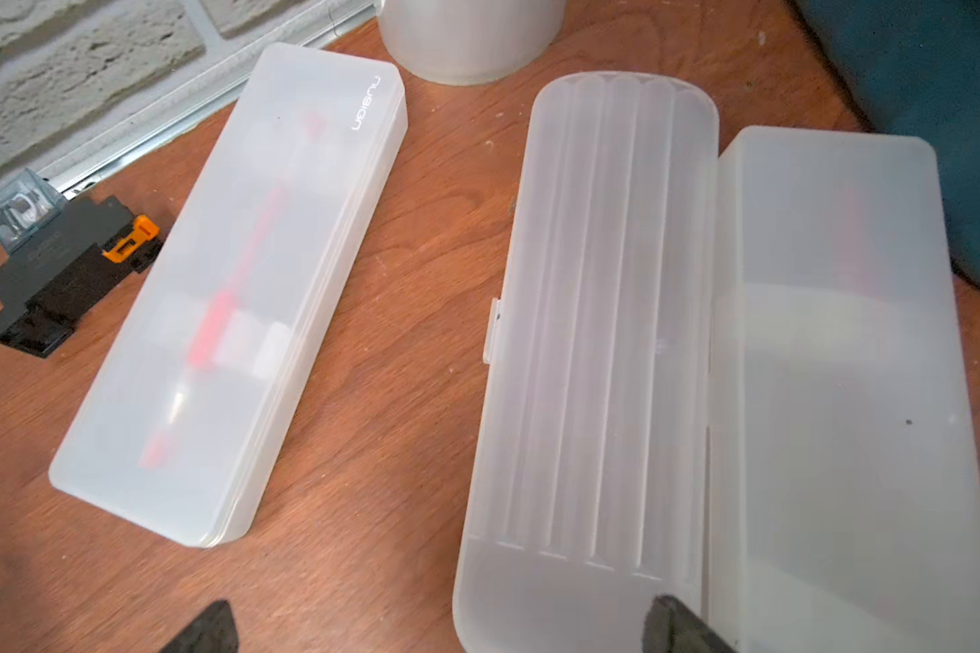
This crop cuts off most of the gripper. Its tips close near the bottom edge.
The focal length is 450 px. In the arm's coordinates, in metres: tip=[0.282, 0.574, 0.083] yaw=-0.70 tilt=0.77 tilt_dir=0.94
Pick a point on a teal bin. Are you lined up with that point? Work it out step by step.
Teal bin: at (973, 111)
Going straight down, the gripper lands at: (458, 590)
Offset right in the picture: about 0.185 m
Offset up in the picture: about 0.152 m
Picture right, in the arm's axes = (cos(yaw), sin(yaw)) = (cos(-0.70), sin(-0.70)) = (0.765, -0.644)
Picture up, in the arm's axes = (-sin(yaw), cos(yaw)) = (0.644, 0.765)
Move = offset right * picture right + offset up * picture up = 0.185 * (0.765, -0.644) + 0.152 * (0.644, 0.765) = (0.239, -0.003) m
New position = tip + move = (0.282, 0.574) + (0.239, -0.003) = (0.521, 0.571) m
Length of the move = sqrt(0.239^2 + (-0.003)^2) = 0.239 m
Lined up (within 0.02 m)? 0.239 >= 0.02, so no
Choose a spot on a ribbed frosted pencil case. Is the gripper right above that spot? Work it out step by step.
Ribbed frosted pencil case: at (591, 357)
Going straight down, the gripper lands at: (458, 590)
Offset right in the picture: about 0.047 m
Offset up in the picture: about 0.073 m
Picture right, in the arm's axes = (cos(yaw), sin(yaw)) = (cos(-0.70), sin(-0.70)) = (0.765, -0.644)
Picture up, in the arm's axes = (-sin(yaw), cos(yaw)) = (0.644, 0.765)
Move = offset right * picture right + offset up * picture up = 0.047 * (0.765, -0.644) + 0.073 * (0.644, 0.765) = (0.083, 0.026) m
New position = tip + move = (0.282, 0.574) + (0.083, 0.026) = (0.365, 0.600) m
Length of the move = sqrt(0.083^2 + 0.026^2) = 0.087 m
Lined up (within 0.02 m)? 0.087 >= 0.02, so no
